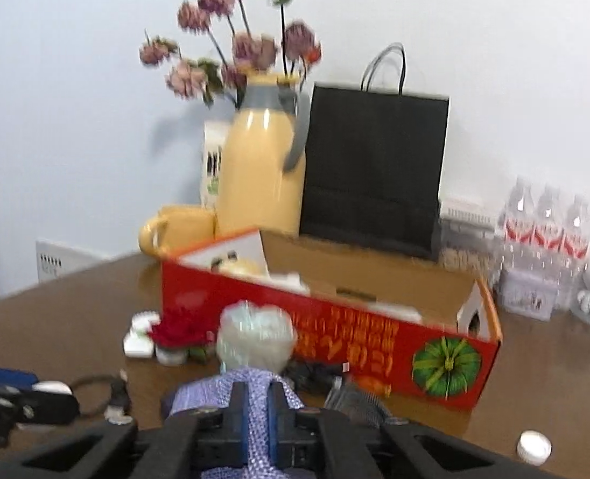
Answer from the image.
**Question:** which of the point at x=147, y=351 and the point at x=108, y=175 does the camera see from farther away
[a] the point at x=147, y=351 [b] the point at x=108, y=175
**Answer:** b

**Question:** Okay, how far behind the point at x=381, y=303 does the point at x=84, y=46 sit?
[a] 46.8cm [b] 97.4cm [c] 202.5cm
**Answer:** a

**Question:** Is the distance from the camera to the point at x=541, y=372 smaller than the distance from the camera to the point at x=513, y=46?
[a] No [b] Yes
**Answer:** b

**Question:** Next, the distance between the point at x=541, y=372 and the point at x=84, y=46.
[a] 134.0cm [b] 748.4cm [c] 421.8cm [d] 237.7cm
**Answer:** a

**Question:** distance from camera to the point at x=281, y=238?
[a] 32.3cm [b] 17.9cm [c] 9.9cm [d] 58.3cm
**Answer:** d

